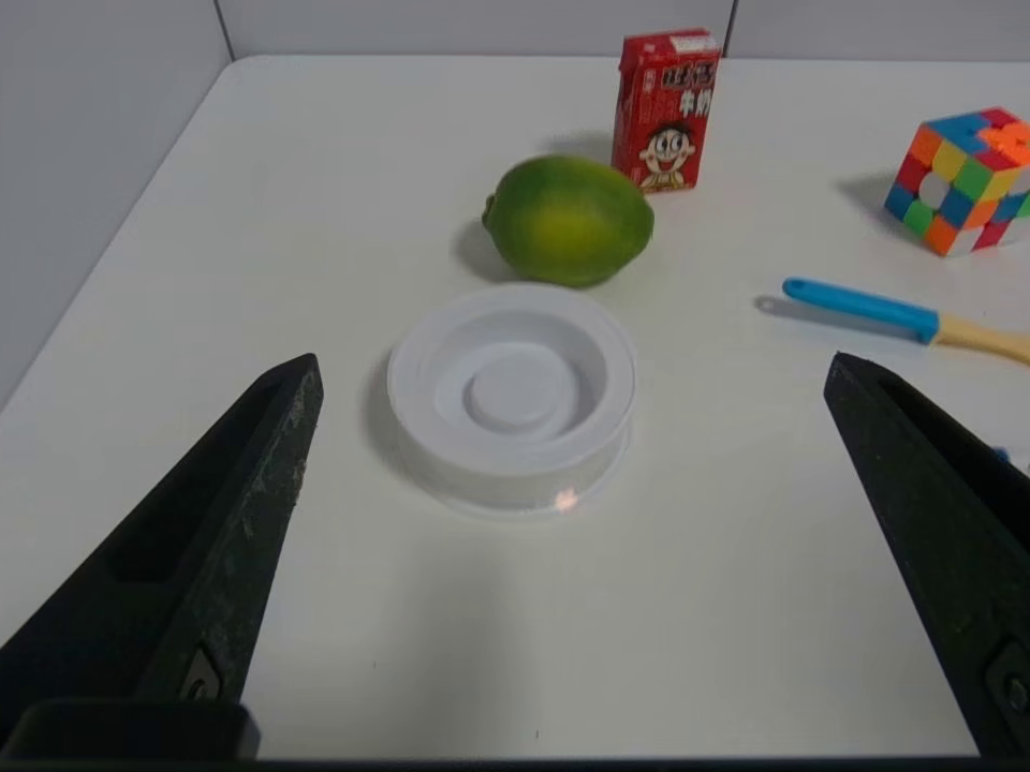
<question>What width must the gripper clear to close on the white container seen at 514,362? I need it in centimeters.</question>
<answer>9.8 centimeters</answer>
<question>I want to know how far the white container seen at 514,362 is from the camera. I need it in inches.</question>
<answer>12.4 inches</answer>
